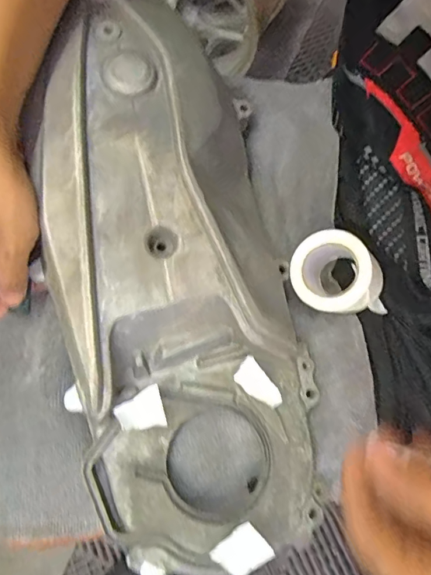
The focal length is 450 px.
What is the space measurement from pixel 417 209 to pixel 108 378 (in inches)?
9.95

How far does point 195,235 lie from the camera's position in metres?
0.299

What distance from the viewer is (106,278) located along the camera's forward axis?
28.6cm

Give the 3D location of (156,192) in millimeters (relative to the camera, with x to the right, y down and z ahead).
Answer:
(-39, -63, 294)

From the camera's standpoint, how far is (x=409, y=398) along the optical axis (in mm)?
355

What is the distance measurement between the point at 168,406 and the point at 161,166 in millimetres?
162

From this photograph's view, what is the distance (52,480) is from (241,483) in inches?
5.20

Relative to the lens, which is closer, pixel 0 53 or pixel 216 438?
pixel 0 53

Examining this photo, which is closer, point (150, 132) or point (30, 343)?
point (150, 132)

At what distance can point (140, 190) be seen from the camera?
0.296 meters

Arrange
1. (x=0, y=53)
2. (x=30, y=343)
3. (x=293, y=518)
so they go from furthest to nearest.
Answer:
(x=30, y=343) → (x=293, y=518) → (x=0, y=53)

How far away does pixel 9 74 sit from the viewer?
0.278 meters

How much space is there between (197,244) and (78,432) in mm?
154

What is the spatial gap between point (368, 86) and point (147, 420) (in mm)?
277

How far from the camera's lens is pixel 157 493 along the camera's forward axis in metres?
0.299

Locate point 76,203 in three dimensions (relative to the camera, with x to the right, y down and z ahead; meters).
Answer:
(-0.088, -0.054, 0.282)

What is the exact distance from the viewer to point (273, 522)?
1.009 feet

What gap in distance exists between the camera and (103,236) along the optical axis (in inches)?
11.21

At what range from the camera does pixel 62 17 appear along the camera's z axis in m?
0.292

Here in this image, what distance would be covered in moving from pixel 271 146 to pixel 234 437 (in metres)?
0.238

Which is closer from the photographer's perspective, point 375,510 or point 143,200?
point 375,510

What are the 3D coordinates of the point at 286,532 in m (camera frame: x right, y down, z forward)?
(0.046, 0.162, 0.309)

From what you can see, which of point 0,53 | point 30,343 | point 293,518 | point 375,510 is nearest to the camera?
point 375,510
